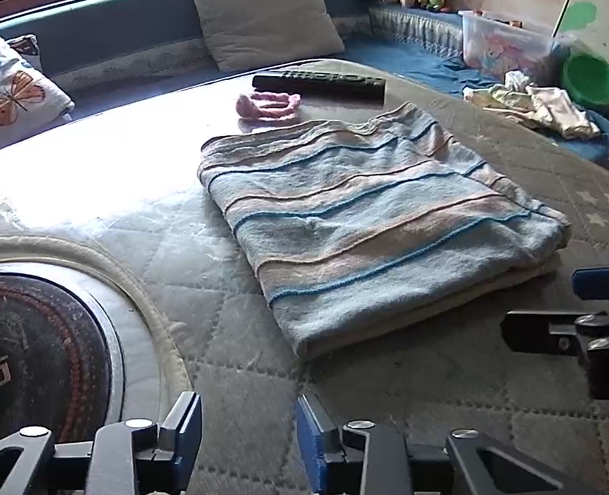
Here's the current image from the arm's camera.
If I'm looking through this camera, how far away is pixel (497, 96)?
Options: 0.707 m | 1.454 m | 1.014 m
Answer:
1.454 m
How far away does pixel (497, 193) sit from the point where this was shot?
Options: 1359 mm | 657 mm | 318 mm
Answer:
318 mm
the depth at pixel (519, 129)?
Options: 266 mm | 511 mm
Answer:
511 mm
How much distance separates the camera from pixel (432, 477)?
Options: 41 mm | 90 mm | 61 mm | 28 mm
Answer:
90 mm
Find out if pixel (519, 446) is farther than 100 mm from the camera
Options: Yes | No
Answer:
Yes
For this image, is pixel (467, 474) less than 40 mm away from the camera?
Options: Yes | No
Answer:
No
